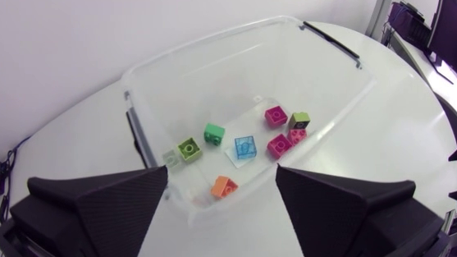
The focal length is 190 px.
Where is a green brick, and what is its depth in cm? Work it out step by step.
Pixel: (189, 149)
Opposite edges: (184, 141), (195, 160)
Span in pixels = sqrt((195 - 184)**2 + (160 - 141)**2) = 22 px
Actual span ~ 3.7 cm
Distance from the camera = focal length * actual span / span in pixels = 190 * 3.7 / 22 = 32.0 cm
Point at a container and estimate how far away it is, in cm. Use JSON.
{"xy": [266, 65], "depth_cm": 31.6}
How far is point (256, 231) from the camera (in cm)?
24.4
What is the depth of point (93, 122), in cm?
38.3
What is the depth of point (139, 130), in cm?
15.7
